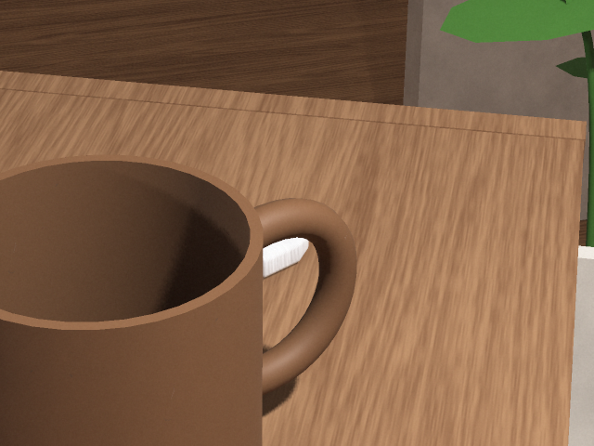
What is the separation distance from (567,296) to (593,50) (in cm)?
25.2

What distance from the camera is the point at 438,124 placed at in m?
0.62

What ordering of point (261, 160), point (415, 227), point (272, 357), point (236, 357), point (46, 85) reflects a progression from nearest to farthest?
point (236, 357) < point (272, 357) < point (415, 227) < point (261, 160) < point (46, 85)

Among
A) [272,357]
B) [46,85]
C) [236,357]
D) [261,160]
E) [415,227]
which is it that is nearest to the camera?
[236,357]

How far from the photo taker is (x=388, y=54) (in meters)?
3.35

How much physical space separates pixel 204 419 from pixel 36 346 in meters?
0.04

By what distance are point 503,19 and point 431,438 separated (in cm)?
29.9

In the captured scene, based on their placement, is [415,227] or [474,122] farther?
[474,122]

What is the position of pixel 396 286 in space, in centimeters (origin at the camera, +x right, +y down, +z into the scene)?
(3.0, 1.9, 53.0)

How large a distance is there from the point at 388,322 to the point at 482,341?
0.03 m

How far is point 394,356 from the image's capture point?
1.638 ft

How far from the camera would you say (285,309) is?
51.9 cm

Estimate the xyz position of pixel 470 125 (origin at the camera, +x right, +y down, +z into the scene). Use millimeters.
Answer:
(60, -34, 618)

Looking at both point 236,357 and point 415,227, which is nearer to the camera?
point 236,357

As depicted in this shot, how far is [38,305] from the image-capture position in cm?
45.1

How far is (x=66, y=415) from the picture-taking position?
385 millimetres

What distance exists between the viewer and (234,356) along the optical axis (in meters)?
0.40

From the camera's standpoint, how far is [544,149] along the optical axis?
0.61 m

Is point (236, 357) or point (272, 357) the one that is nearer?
point (236, 357)

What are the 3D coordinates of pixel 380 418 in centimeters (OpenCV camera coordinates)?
(2.2, 5.2, 47.4)

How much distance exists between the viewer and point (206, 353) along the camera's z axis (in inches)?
15.32

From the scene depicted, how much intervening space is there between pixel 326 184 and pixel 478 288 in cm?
7.6

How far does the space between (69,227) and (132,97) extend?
195 mm
